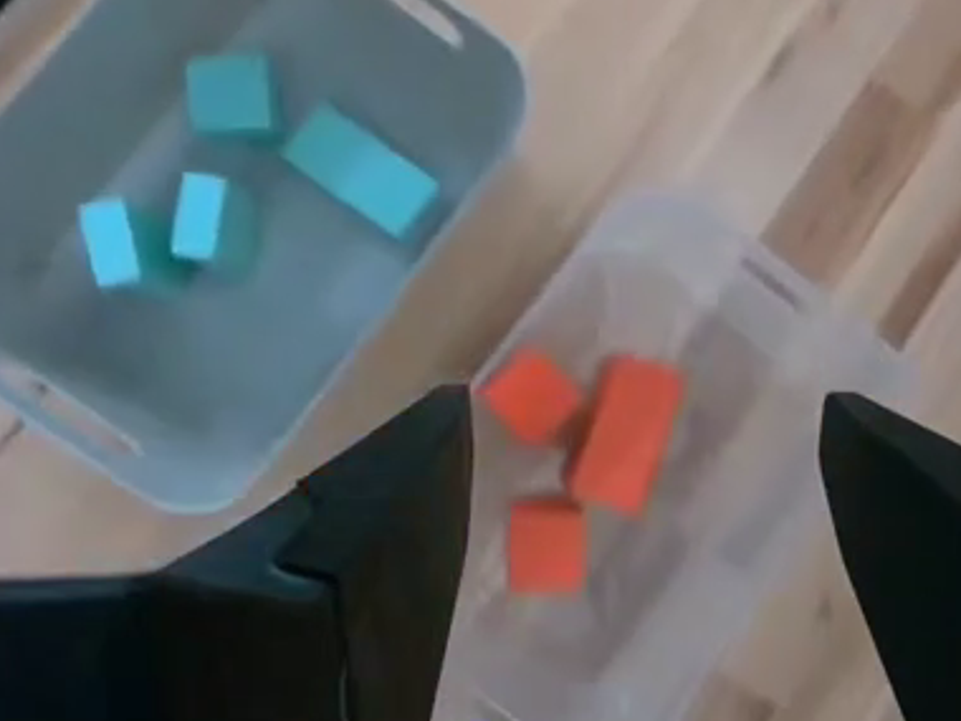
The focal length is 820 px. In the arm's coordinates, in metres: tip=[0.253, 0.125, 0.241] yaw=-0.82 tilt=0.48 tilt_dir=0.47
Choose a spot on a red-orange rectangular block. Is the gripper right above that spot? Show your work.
Red-orange rectangular block: pixel (550, 519)
Going straight down, the gripper lands at: (545, 401)
Gap right in the picture ≈ 0.002 m
Gap up in the picture ≈ -0.047 m
Picture right, in the arm's axes = (cos(yaw), sin(yaw)) = (cos(-0.82), sin(-0.82)) = (0.682, -0.731)
Picture up, in the arm's axes = (-sin(yaw), cos(yaw)) = (0.731, 0.682)
Move = gap right · picture right + gap up · picture up = 0.002 · (0.682, -0.731) + (-0.047) · (0.731, 0.682) = (-0.033, -0.034) m
Target = tip + move = (0.253, 0.125) + (-0.033, -0.034) = (0.220, 0.091) m
Distance to move = √((-0.033)² + (-0.034)²) = 0.047 m
Lined up (within 0.02 m)? 0.047 ≥ 0.02, so no
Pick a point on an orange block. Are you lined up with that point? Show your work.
Orange block: pixel (618, 461)
Going straight down, the gripper lands at: (545, 401)
Gap right in the picture ≈ 0.029 m
Gap up in the picture ≈ -0.024 m
Picture right, in the arm's axes = (cos(yaw), sin(yaw)) = (cos(-0.82), sin(-0.82)) = (0.682, -0.731)
Picture up, in the arm's axes = (-sin(yaw), cos(yaw)) = (0.731, 0.682)
Move = gap right · picture right + gap up · picture up = 0.029 · (0.682, -0.731) + (-0.024) · (0.731, 0.682) = (0.002, -0.038) m
Target = tip + move = (0.253, 0.125) + (0.002, -0.038) = (0.255, 0.087) m
Distance to move = √(0.002² + (-0.038)²) = 0.038 m
Lined up (within 0.02 m)? 0.038 ≥ 0.02, so no
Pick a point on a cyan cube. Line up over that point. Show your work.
Cyan cube: pixel (228, 79)
Going straight down, the gripper lands at: (545, 401)
Gap right in the picture ≈ -0.127 m
Gap up in the picture ≈ 0.127 m
Picture right, in the arm's axes = (cos(yaw), sin(yaw)) = (cos(-0.82), sin(-0.82)) = (0.682, -0.731)
Picture up, in the arm's axes = (-sin(yaw), cos(yaw)) = (0.731, 0.682)
Move = gap right · picture right + gap up · picture up = -0.127 · (0.682, -0.731) + 0.127 · (0.731, 0.682) = (0.006, 0.179) m
Target = tip + move = (0.253, 0.125) + (0.006, 0.179) = (0.259, 0.304) m
Distance to move = √(0.006² + 0.179²) = 0.179 m
Lined up before the move (within 0.02 m)? 0.179 ≥ 0.02, so no
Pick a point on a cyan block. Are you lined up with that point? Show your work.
Cyan block: pixel (335, 153)
Going straight down, the gripper lands at: (545, 401)
Gap right in the picture ≈ -0.088 m
Gap up in the picture ≈ 0.103 m
Picture right, in the arm's axes = (cos(yaw), sin(yaw)) = (cos(-0.82), sin(-0.82)) = (0.682, -0.731)
Picture up, in the arm's axes = (-sin(yaw), cos(yaw)) = (0.731, 0.682)
Move = gap right · picture right + gap up · picture up = -0.088 · (0.682, -0.731) + 0.103 · (0.731, 0.682) = (0.015, 0.135) m
Target = tip + move = (0.253, 0.125) + (0.015, 0.135) = (0.268, 0.260) m
Distance to move = √(0.015² + 0.135²) = 0.136 m
Lined up (within 0.02 m)? 0.136 ≥ 0.02, so no
